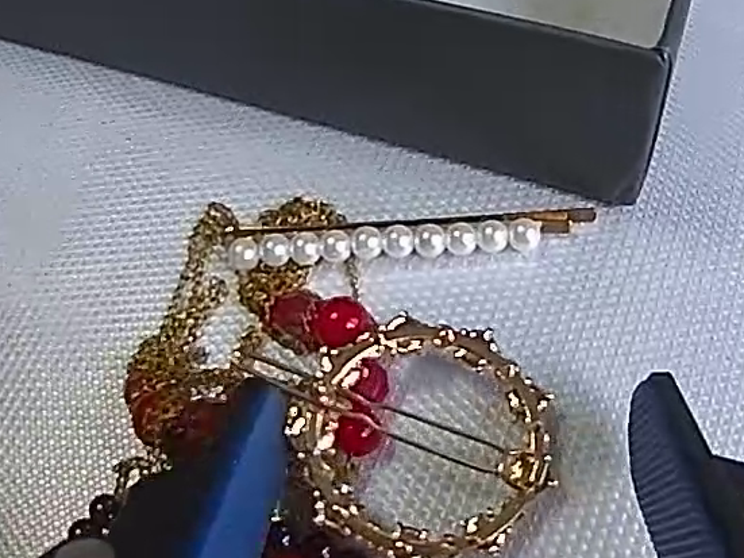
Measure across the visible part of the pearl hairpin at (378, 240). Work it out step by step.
Physical size: about 6.6 cm
Edge pixels: (226, 250), (584, 228)
Size in pixels = sqrt((584 - 226)^2 + (250 - 228)^2) = 359 px
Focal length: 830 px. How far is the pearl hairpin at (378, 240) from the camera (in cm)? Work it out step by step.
Distance = focal length * physical size / size in pixels = 830 * 6.6 / 359 = 15.3 cm
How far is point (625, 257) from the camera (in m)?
0.15
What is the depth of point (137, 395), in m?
0.13
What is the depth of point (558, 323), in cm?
14.1
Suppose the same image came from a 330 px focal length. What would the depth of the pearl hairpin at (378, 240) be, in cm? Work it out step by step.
Distance = focal length * physical size / size in pixels = 330 * 6.6 / 359 = 6.1 cm
